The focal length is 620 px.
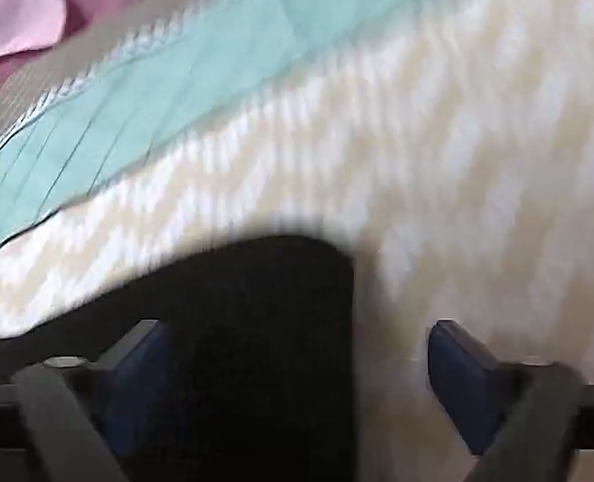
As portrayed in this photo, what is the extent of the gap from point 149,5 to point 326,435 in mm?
286

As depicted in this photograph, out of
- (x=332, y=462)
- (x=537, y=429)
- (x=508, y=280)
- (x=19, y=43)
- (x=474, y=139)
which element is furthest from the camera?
(x=19, y=43)

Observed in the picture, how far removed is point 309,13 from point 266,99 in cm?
5.2

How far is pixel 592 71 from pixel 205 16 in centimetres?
19.7

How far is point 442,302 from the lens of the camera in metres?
0.183

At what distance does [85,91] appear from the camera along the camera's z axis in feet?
1.061

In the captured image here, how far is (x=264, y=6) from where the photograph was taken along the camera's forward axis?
29.5 centimetres

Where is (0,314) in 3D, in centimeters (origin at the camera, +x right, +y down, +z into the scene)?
(-13.2, 3.5, 26.2)

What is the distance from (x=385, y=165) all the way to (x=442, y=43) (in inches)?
2.39

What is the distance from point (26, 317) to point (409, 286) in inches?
6.43

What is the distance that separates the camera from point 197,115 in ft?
0.904

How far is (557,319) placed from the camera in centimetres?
16.5

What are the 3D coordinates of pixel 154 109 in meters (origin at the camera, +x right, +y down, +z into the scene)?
(-0.068, -0.062, 0.291)

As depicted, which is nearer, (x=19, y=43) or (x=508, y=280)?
(x=508, y=280)

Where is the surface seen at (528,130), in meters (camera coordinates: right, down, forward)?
(0.078, -0.036, 0.202)

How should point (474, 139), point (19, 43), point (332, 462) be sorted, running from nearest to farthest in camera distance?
point (332, 462) < point (474, 139) < point (19, 43)

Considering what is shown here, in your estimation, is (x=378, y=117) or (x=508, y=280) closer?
(x=508, y=280)

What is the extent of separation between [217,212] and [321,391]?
0.102 meters

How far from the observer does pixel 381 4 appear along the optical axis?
26.3cm

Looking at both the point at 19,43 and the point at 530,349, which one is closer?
the point at 530,349

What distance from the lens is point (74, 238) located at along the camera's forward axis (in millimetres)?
268

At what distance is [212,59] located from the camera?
292 millimetres

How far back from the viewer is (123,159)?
0.923 ft
